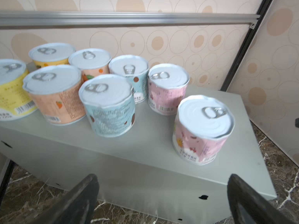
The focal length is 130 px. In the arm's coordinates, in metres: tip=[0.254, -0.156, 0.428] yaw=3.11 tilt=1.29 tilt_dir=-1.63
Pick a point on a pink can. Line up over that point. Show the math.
Pink can: at (204, 129)
Going straight down, the gripper lands at: (154, 210)
Gap right in the image ≈ 0.054 m
Gap up in the image ≈ 0.063 m
Image right, in the arm's axes = (cos(yaw), sin(yaw)) = (cos(3.11), sin(3.11)) = (-1.000, 0.032)
Image up, in the arm's axes = (-sin(yaw), cos(yaw)) = (-0.032, -1.000)
Move = gap right * image right + gap up * image up = 0.054 * (-1.000, 0.032) + 0.063 * (-0.032, -1.000) = (-0.056, -0.061) m
Target = tip + move = (0.254, -0.156) + (-0.056, -0.061) = (0.198, -0.217) m
Distance to move = sqrt((-0.056)^2 + (-0.061)^2) = 0.083 m
Lined up before moving (within 0.02 m)? 0.083 >= 0.02, so no
